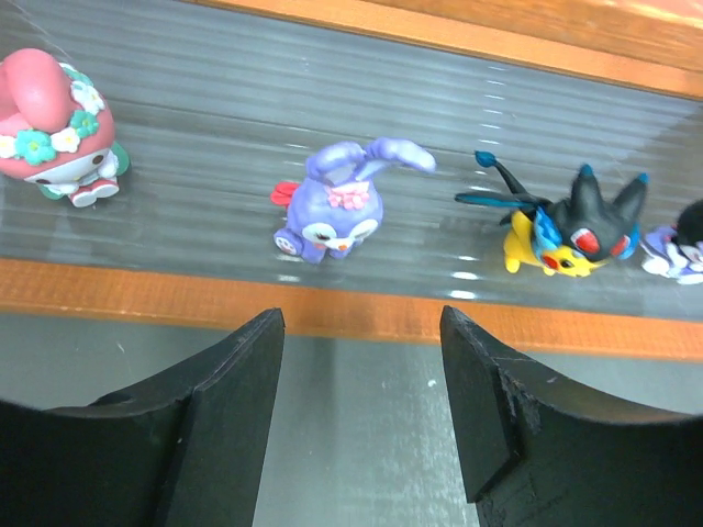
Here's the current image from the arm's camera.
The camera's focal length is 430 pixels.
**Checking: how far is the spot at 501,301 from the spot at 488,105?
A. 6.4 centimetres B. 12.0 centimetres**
B

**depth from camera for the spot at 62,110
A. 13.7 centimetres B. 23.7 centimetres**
A

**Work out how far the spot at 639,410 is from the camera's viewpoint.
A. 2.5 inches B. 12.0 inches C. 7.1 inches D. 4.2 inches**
A

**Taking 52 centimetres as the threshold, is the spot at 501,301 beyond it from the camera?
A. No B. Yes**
A

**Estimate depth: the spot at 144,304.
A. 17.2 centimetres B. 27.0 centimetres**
A

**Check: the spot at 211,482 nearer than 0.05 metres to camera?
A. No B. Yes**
A

